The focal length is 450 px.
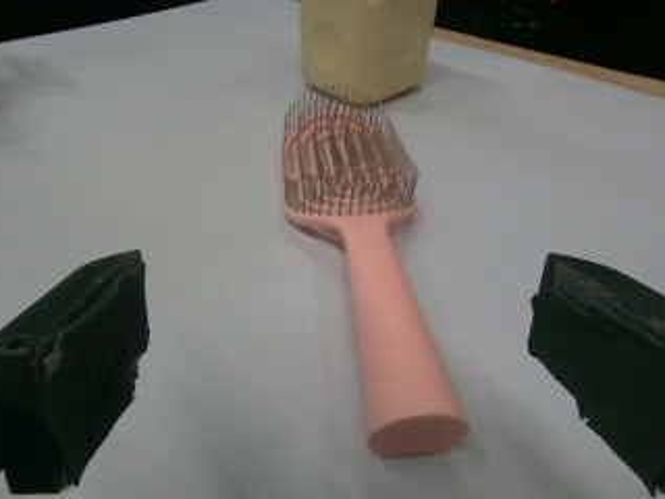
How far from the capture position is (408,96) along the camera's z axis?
14.51 inches

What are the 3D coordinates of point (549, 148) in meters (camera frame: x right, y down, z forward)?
(0.141, -0.066, 0.309)

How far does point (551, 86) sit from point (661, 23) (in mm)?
1445

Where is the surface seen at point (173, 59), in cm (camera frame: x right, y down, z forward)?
(-15.6, -18.7, 42.9)

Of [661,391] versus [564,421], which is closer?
[661,391]

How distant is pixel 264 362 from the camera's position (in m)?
0.174

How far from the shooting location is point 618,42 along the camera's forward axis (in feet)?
5.105

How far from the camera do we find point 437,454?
0.151m

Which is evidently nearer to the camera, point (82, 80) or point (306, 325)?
point (306, 325)

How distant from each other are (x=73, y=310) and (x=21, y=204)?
23.2 centimetres

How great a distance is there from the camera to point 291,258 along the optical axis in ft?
0.720

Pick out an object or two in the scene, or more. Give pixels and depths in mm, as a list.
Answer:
- pink brush [358, 227]: 207 mm

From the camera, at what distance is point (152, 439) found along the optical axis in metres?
0.149

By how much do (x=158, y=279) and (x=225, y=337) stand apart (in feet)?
0.162

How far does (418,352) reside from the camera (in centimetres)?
14.9

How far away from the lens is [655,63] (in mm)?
1532

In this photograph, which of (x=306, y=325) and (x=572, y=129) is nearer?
(x=306, y=325)

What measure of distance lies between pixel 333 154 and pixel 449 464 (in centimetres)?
17.5
